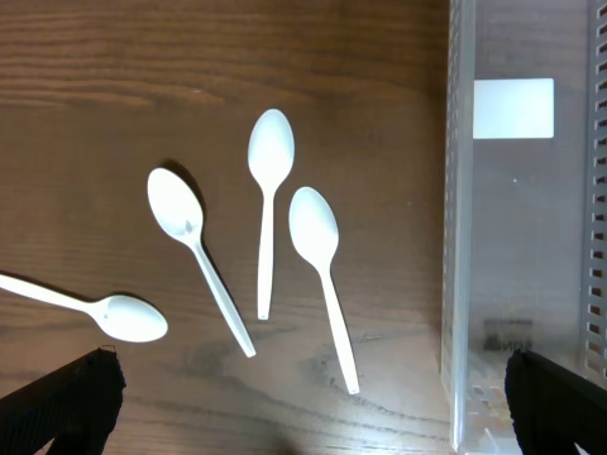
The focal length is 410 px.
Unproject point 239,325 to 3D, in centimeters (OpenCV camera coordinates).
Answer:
(-5.2, 8.0, 33.5)

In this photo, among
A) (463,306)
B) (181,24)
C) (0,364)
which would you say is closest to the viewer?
(463,306)

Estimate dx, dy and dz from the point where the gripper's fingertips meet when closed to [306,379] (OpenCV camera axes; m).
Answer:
(0.002, 0.089, 0.236)

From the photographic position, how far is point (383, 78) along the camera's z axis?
1.054 feet

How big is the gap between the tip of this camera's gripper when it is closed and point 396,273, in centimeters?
23.9

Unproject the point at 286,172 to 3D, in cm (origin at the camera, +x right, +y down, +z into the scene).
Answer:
(-1.3, -4.4, 32.8)

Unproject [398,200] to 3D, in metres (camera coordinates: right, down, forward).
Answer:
(0.075, -0.021, 0.321)

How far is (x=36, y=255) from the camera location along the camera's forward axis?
355 millimetres

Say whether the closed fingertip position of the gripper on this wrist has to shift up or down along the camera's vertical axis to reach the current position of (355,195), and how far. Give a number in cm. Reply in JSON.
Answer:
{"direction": "up", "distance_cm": 5.9}

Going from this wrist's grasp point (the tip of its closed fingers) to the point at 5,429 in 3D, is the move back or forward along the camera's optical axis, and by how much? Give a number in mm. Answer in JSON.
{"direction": "back", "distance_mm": 31}

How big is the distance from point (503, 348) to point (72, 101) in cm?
40.5

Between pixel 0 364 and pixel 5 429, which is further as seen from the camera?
pixel 0 364

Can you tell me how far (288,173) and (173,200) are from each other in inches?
3.70

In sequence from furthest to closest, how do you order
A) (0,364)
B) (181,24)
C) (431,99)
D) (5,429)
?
(0,364), (181,24), (431,99), (5,429)

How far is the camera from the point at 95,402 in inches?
3.48

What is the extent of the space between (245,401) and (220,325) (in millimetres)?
66

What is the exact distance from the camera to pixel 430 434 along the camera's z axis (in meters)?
0.322

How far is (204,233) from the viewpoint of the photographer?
0.338 metres

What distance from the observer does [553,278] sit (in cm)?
30.8

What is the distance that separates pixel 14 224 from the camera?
14.04 inches

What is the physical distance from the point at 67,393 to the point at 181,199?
26.1cm

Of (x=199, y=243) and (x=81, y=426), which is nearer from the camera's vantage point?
(x=81, y=426)

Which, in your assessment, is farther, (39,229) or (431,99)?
(39,229)

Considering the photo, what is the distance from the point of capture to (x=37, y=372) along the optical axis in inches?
14.05

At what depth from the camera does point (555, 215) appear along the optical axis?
30.8 centimetres

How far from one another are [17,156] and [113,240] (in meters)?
0.114

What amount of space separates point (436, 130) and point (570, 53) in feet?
0.375
